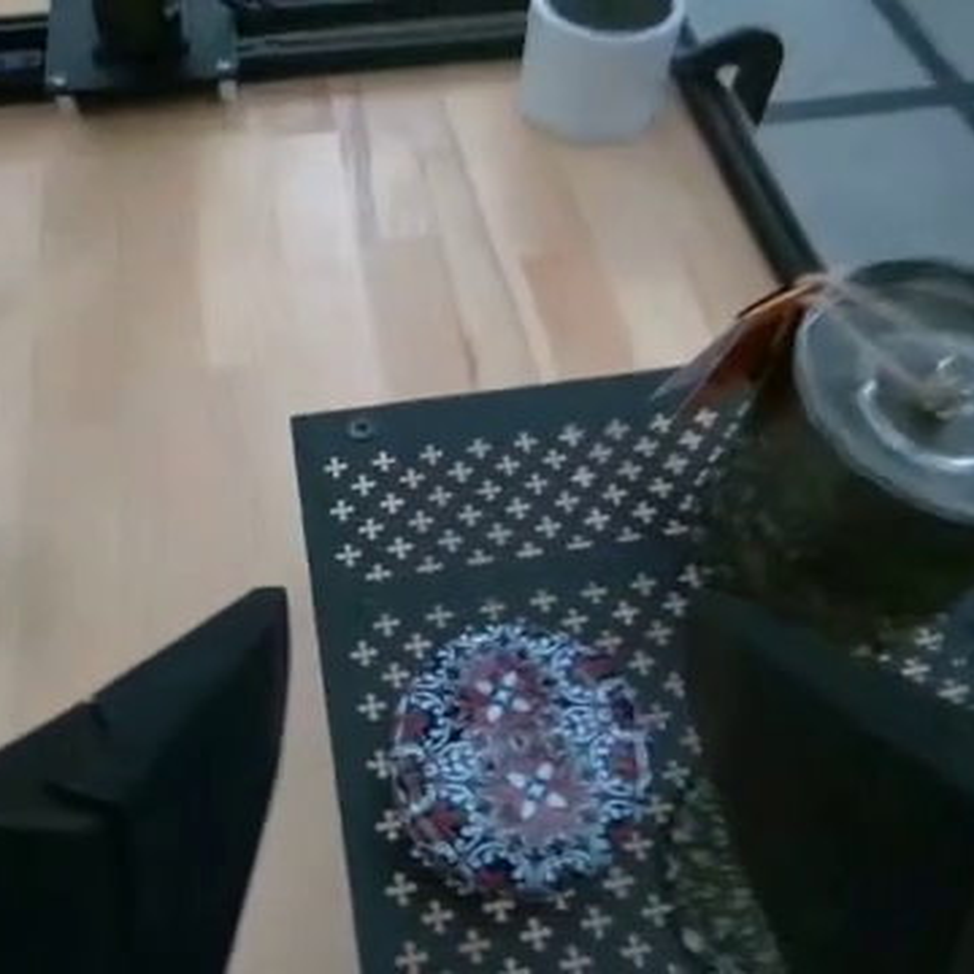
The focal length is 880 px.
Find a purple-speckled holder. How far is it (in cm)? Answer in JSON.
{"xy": [512, 758], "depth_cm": 20.3}
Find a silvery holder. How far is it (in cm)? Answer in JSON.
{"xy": [918, 420], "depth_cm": 20.1}
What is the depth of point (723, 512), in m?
0.254
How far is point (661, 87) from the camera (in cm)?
57.4
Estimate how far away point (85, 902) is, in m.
0.054
